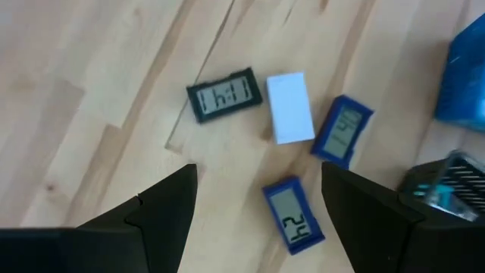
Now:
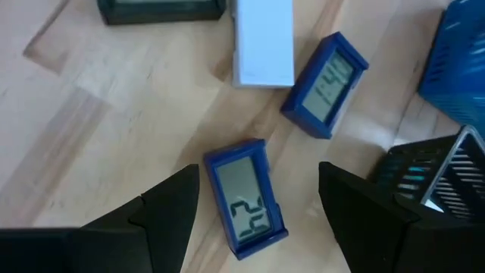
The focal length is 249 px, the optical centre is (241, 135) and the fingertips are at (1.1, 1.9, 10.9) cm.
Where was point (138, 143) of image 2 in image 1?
[222, 186]
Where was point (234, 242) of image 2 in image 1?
[288, 244]
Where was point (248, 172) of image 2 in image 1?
[292, 198]
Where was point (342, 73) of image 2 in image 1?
[352, 121]
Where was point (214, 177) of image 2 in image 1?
[269, 203]
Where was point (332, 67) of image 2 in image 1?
[344, 118]
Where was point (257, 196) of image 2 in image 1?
[300, 213]
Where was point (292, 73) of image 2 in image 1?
[312, 130]
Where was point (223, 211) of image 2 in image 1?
[278, 225]
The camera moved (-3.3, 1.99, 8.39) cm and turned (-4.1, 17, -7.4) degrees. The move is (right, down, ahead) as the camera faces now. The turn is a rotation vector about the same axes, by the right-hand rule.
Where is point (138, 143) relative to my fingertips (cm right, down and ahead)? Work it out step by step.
Match in image 1: (222, 186)
Lens distortion: small
Corrected for the turn = (222, 186) rotated by (4.1, -17, 7.4) degrees = (139, 163)
Parallax in y = 163 - 143 = 20 px
Pixels from centre = 163 - 135 = 28 px
Depth = (focal length × move down - pixels from centre × move ahead) / parallax = (249 × 1.99 - 28 × 8.39) / 20 = (495.51 - 234.92) / 20 = 260.59 / 20 = 13.0 cm
Right of the camera = (x - centre x) × depth / focal length = (138 - 241) × 13.0 / 249 = -5.4 cm
Down from the camera = (y - centre y) × depth / focal length = (143 - 135) × 13.0 / 249 = 0.4 cm
From the fingertips = (right, down, depth) - fingertips = (-5.4, 0.4, 13.0) - (1.1, 1.9, 10.9) = (-6.5, -1.5, 2.1) cm
Between the fingers? no
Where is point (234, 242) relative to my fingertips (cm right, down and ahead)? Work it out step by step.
Match in image 1: (288, 244)
Lens distortion: small
Corrected for the turn = (288, 244) rotated by (4.1, -17, 7.4) degrees = (201, 223)
Parallax in x = 201 - 234 = -33 px
Pixels from centre = 201 - 241 = -40 px
Depth = (focal length × move right - pixels from centre × move ahead) / parallax = (249 × (-3.3) - (-40) × 8.39) / (-33) = (-821.7 - (-335.6)) / (-33) = -486.1 / (-33) = 14.7 cm
Right of the camera = (x - centre x) × depth / focal length = (234 - 241) × 14.7 / 249 = -0.4 cm
Down from the camera = (y - centre y) × depth / focal length = (242 - 135) × 14.7 / 249 = 6.3 cm
From the fingertips = (right, down, depth) - fingertips = (-0.4, 6.3, 14.7) - (1.1, 1.9, 10.9) = (-1.5, 4.4, 3.8) cm
Between the fingers? no
